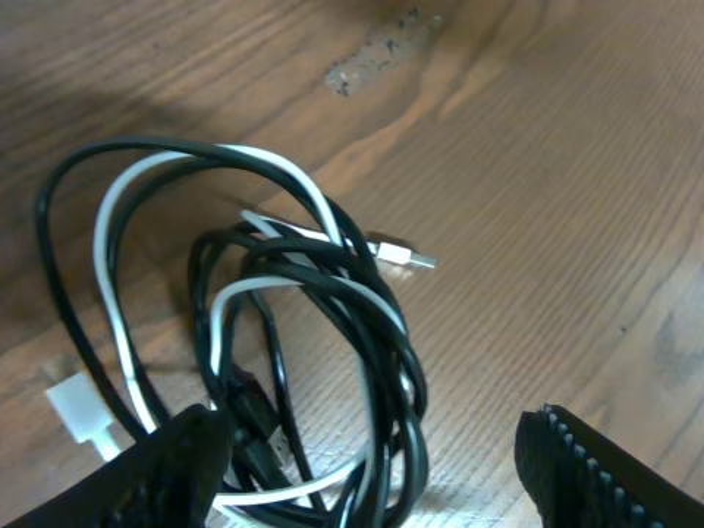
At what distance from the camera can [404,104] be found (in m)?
0.24

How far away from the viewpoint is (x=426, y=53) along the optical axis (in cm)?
25.1

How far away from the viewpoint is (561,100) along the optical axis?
279mm

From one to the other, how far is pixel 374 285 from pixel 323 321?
0.09m

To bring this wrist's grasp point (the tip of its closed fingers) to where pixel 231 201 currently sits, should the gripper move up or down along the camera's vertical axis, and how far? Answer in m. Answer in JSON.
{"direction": "up", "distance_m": 0.060}

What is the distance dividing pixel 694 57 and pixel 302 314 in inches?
13.50

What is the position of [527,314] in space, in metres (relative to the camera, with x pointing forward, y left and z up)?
(0.247, -0.093, -0.027)

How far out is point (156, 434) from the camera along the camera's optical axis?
7.9cm

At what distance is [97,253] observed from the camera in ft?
0.59

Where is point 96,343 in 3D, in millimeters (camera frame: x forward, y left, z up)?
(181, 94, -30)

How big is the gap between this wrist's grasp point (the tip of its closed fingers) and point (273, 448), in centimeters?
10.9

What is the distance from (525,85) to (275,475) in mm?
242

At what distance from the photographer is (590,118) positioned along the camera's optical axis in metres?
0.28

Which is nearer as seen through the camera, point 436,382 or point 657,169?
point 436,382

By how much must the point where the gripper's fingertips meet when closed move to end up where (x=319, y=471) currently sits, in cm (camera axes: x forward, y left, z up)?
(10.4, 1.8, -5.3)

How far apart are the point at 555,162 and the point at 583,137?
3.0 centimetres

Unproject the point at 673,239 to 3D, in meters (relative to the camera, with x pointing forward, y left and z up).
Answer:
(0.293, -0.207, 0.016)

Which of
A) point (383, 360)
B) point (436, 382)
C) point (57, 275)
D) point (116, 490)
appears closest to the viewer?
point (116, 490)

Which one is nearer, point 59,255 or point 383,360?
point 383,360

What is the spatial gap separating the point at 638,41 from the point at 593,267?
0.557ft

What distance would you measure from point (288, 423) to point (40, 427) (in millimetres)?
87

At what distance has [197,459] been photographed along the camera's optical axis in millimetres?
89

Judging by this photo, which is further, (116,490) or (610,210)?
(610,210)

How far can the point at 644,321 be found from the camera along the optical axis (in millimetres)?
274

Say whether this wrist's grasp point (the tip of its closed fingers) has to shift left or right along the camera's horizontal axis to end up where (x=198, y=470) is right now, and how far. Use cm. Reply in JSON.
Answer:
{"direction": "left", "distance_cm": 3.3}

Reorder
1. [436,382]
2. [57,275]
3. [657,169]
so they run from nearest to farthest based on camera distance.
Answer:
[57,275]
[436,382]
[657,169]

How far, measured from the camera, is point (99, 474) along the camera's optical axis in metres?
0.07
